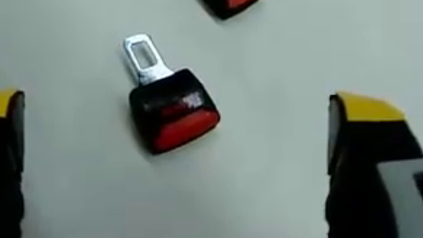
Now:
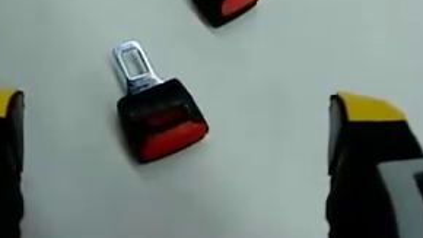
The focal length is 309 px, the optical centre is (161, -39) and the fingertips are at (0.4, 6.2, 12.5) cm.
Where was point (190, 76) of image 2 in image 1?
[200, 67]
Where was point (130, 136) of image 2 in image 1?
[142, 127]
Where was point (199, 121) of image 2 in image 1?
[210, 110]
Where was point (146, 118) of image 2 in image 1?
[159, 109]
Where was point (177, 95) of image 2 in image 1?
[188, 85]
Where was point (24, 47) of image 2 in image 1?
[31, 43]
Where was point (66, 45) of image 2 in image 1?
[74, 40]
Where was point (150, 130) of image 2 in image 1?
[163, 121]
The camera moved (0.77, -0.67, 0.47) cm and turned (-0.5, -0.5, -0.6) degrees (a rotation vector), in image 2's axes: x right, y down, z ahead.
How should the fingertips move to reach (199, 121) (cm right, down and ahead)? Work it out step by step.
Same point in image 1: (210, 110)
Lens distortion: too large to triangulate
Estimated depth ≈ 17.7 cm
Right of the camera ≈ 2.4 cm
Down from the camera ≈ 10.2 cm
From the fingertips = (right, down, depth) - fingertips = (2.4, 10.2, 17.7) - (0.4, 6.2, 12.5) = (2.0, 4.0, 5.2) cm
Would closing now pinch that exact spot? no
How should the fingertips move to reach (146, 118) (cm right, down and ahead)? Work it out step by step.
Same point in image 1: (159, 109)
Lens distortion: noticeable, but triangulation still works here
Corrected for the turn = (159, 109) rotated by (0.5, 0.5, 0.6) degrees = (160, 106)
Disparity in x = 160 - 146 = 14 px
Pixels from centre = 160 - 161 = -1 px
Depth = (focal length · move right - pixels from centre · move ahead) / disparity = (309 · 0.77 - (-1) · 0.47) / 14 = (237.93 - (-0.47)) / 14 = 238.4 / 14 = 17.0 cm
Right of the camera ≈ -0.9 cm
Down from the camera ≈ 9.5 cm
From the fingertips = (right, down, depth) - fingertips = (-0.9, 9.5, 17.0) - (0.4, 6.2, 12.5) = (-1.3, 3.3, 4.5) cm
Would closing now pinch that exact spot? no
